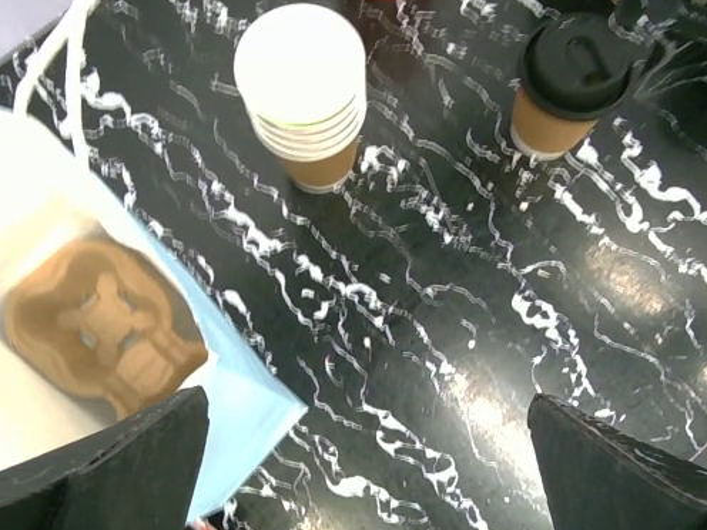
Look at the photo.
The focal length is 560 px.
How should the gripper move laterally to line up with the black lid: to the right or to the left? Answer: right
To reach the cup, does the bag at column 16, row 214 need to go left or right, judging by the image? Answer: right
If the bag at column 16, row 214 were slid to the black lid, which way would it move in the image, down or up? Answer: up
